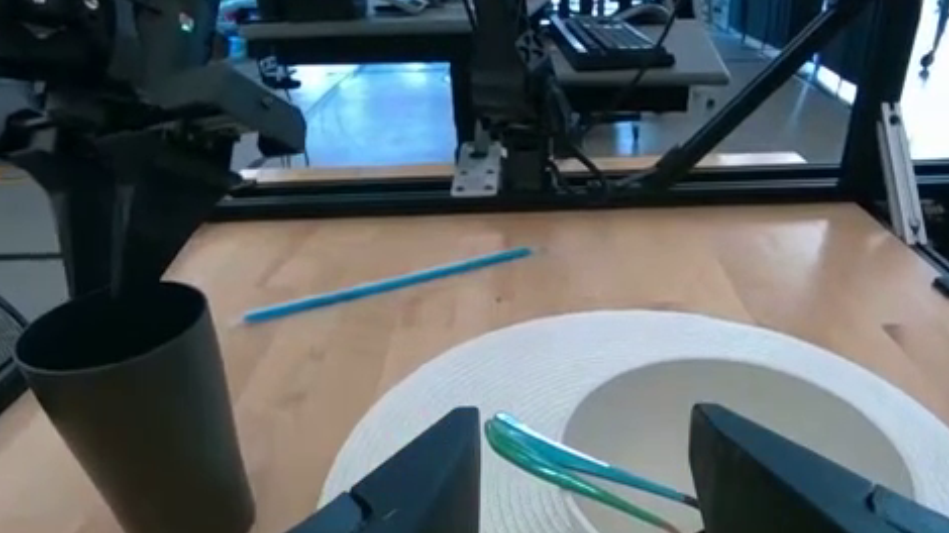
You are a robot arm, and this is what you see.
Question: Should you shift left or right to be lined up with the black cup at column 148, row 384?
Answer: left

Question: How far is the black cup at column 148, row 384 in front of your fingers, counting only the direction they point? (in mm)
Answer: 148 millimetres

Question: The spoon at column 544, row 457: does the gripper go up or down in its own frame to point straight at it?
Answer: down

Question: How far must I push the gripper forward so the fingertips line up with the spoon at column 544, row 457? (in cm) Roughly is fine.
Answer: 13 centimetres

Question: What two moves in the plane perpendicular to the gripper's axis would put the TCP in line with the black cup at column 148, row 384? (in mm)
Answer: 166 millimetres left and 65 millimetres down

